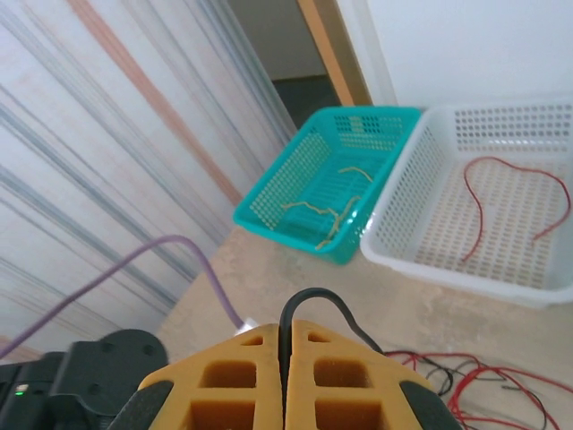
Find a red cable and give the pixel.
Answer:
[498,159]

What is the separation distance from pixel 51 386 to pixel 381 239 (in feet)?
1.423

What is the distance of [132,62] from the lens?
0.688 metres

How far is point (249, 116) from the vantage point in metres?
0.917

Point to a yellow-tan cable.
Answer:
[321, 211]

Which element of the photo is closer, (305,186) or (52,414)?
(52,414)

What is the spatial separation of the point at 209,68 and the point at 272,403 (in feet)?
2.796

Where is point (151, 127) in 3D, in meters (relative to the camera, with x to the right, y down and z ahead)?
(-0.279, -0.179, 0.739)

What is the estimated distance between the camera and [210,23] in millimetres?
788

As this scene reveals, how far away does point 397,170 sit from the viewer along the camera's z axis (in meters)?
0.580

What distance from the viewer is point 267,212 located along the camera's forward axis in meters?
0.757

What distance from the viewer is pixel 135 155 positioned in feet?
2.380

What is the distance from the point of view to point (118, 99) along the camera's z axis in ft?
2.240

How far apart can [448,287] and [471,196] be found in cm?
17.3

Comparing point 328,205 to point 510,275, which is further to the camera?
point 328,205

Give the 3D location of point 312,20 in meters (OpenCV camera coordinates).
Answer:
(0.063, -0.436, 0.794)

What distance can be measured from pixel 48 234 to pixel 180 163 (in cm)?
29.5

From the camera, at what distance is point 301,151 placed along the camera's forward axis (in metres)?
0.798
